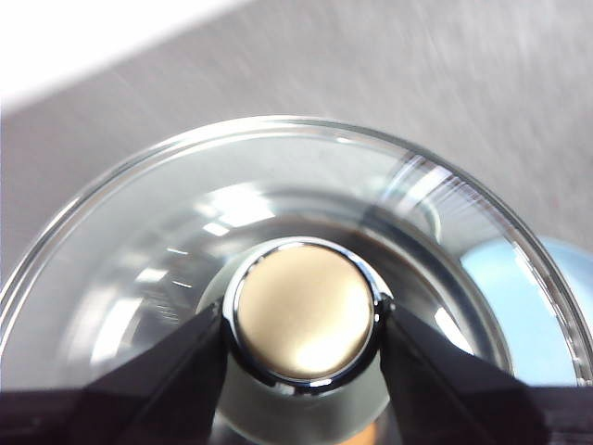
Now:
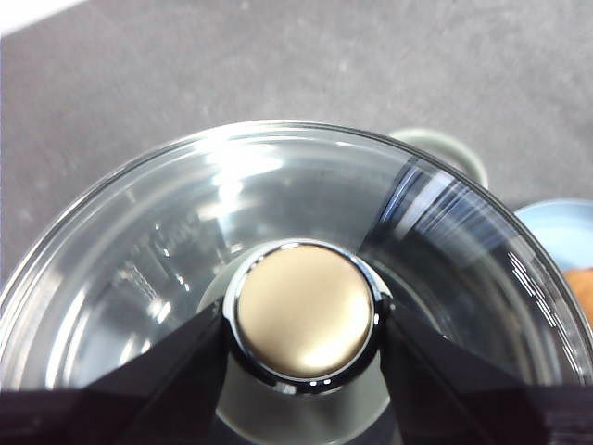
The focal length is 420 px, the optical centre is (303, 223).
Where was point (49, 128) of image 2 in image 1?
[77, 178]
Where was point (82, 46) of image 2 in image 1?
[105, 107]
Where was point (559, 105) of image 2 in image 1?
[521, 156]
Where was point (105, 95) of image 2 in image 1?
[126, 150]
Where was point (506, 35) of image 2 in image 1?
[475, 96]
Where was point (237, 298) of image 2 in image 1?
moved
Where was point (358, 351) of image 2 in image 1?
moved
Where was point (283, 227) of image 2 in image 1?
hidden
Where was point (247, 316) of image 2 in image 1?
moved
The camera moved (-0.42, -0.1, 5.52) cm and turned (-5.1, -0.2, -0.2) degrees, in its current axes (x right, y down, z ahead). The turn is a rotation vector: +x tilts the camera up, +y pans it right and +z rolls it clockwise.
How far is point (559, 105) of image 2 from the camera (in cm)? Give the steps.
In image 1: (521, 156)
Lens distortion: small
Corrected for the turn = (521, 156) rotated by (5.1, 0.2, 0.2) degrees = (527, 118)
Disparity in x = 527 - 559 = -32 px
Pixels from centre = 527 - 303 = 224 px
Depth = (focal length · move right - pixels from centre · move ahead) / disparity = (420 · (-0.42) - 224 · 5.52) / (-32) = (-176.4 - 1236.48) / (-32) = -1412.88 / (-32) = 44.2 cm
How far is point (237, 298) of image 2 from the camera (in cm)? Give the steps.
In image 1: it moved, so can't triangulate
Estimated depth ≈ 11.2 cm
